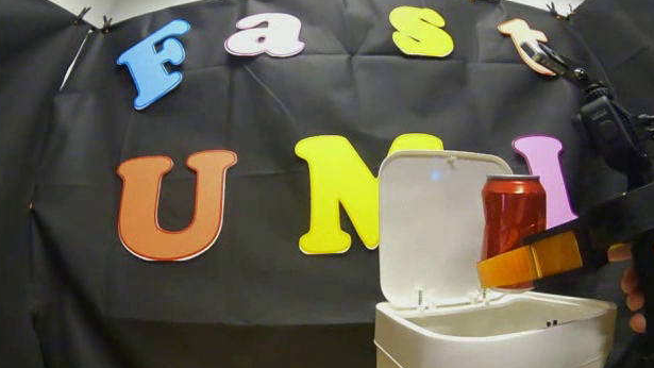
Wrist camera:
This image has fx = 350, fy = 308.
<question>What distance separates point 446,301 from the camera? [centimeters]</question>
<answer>Roughly 34.7 centimeters.</answer>
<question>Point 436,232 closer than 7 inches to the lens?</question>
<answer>No</answer>
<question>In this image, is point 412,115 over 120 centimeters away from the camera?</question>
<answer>No</answer>
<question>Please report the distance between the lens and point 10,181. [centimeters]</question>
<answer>It's about 51.5 centimeters away.</answer>
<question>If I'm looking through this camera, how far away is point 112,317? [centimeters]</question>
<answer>I'd say 57.2 centimeters.</answer>
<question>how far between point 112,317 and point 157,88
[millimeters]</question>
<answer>Somewhere around 644 millimeters.</answer>
